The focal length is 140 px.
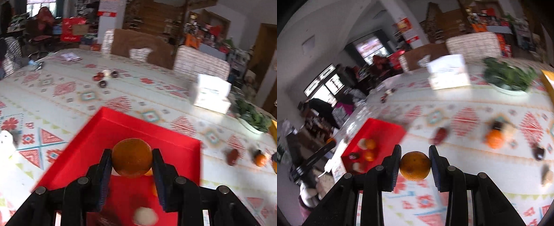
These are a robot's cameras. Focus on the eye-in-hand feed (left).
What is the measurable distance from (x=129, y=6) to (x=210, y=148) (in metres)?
3.621

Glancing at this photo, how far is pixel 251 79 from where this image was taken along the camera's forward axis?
2.731 m

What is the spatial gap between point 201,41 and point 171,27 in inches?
36.97

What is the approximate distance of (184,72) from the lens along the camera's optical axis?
0.914m

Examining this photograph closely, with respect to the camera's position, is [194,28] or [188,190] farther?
[194,28]

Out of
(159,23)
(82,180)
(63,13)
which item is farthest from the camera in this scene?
(63,13)

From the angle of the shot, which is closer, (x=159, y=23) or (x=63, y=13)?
(x=159, y=23)

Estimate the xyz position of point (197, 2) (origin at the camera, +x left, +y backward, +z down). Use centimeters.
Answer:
(-189.3, -329.1, -347.5)

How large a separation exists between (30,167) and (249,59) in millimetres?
4468

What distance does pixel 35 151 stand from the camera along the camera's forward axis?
220 millimetres

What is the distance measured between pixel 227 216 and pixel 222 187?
0.88 inches

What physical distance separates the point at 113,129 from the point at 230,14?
519.1cm

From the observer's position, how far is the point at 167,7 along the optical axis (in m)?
3.316

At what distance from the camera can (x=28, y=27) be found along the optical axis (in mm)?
2072

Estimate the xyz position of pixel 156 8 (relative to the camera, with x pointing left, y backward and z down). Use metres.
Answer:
(-0.555, -3.335, -2.974)

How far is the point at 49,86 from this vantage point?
0.400 m

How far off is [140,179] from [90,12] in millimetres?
2966

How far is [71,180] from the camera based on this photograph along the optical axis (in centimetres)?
19.9

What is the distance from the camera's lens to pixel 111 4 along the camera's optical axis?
1.963 m

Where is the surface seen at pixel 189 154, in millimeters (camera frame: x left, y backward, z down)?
(-111, -293, 91)

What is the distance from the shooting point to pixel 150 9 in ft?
10.936

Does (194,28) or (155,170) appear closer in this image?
(155,170)

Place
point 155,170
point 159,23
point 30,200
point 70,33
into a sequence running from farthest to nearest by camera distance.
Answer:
point 159,23, point 70,33, point 155,170, point 30,200
